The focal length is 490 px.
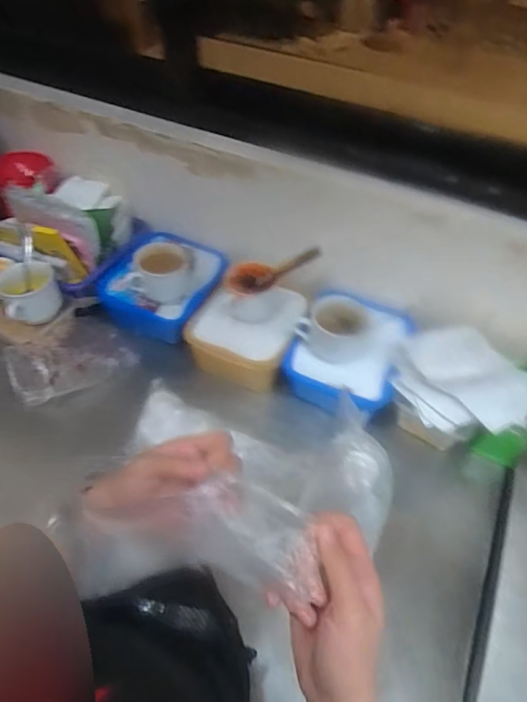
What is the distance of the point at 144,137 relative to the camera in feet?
2.574

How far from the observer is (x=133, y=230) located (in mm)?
922

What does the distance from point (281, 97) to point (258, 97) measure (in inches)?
1.35

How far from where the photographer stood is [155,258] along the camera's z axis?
0.794 meters

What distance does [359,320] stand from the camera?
70.2 centimetres

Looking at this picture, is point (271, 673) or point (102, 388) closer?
point (271, 673)

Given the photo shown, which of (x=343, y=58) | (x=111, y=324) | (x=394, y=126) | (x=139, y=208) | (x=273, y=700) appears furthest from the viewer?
(x=343, y=58)

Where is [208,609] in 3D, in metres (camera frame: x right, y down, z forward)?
(-0.054, 0.251, 0.474)

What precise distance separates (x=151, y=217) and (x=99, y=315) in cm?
22.5

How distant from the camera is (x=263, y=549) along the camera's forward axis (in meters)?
0.341

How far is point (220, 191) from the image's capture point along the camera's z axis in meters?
0.807

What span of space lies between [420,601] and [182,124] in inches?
30.06

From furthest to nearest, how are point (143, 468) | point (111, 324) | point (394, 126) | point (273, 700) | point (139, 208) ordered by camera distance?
point (139, 208), point (111, 324), point (394, 126), point (273, 700), point (143, 468)

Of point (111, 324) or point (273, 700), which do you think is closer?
point (273, 700)

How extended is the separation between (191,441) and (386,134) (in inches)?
21.86

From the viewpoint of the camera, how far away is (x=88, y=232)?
2.600ft

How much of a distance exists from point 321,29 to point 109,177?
1.401 metres

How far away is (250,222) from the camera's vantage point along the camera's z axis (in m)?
0.828

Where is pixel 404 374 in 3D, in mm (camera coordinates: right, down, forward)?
(196, 33, 681)

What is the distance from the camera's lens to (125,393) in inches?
30.57

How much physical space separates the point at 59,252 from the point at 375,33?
1.473m

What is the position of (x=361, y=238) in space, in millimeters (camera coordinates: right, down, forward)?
(151, -174, 756)

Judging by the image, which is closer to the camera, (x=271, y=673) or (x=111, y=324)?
(x=271, y=673)
